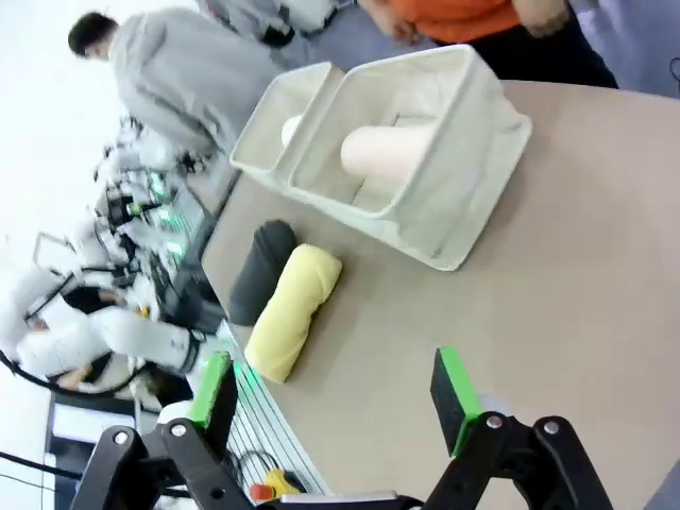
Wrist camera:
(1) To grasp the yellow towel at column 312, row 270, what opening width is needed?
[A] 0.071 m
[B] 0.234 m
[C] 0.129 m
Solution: [A]
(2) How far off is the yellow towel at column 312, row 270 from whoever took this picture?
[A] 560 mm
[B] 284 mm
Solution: [A]
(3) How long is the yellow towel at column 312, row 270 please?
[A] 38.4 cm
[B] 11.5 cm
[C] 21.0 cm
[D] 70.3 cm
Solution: [C]
